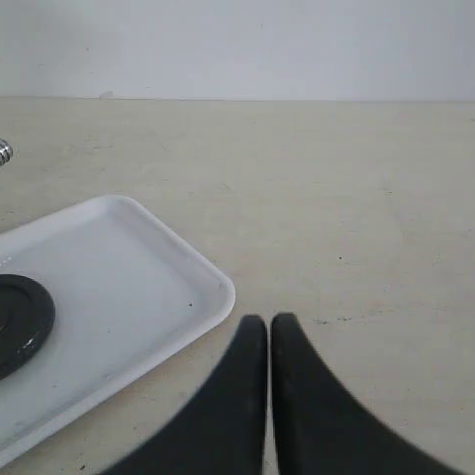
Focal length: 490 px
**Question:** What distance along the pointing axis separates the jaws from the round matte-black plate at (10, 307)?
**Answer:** 18.3 centimeters

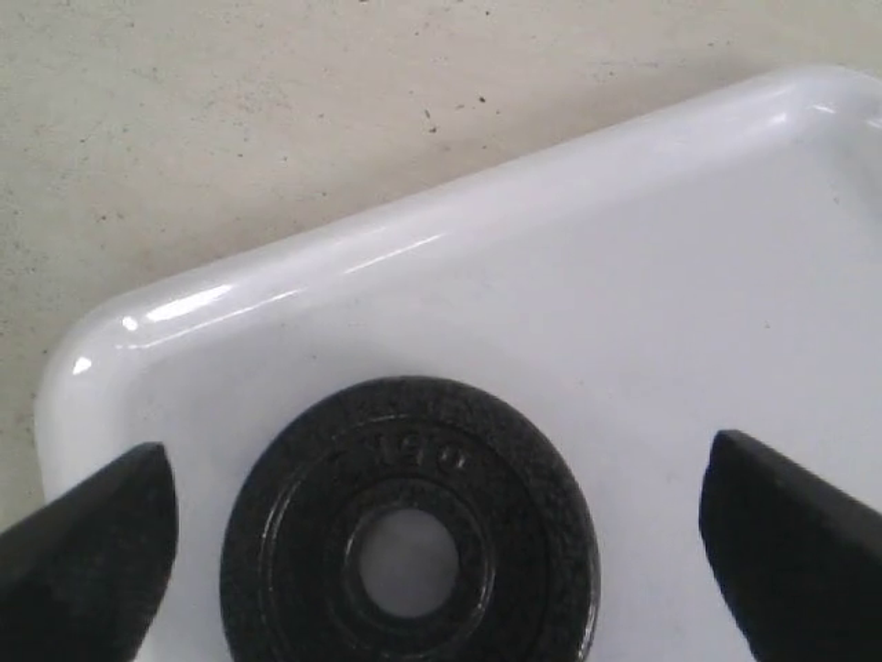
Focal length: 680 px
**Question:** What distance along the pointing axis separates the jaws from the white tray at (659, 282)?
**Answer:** 8.4 centimeters

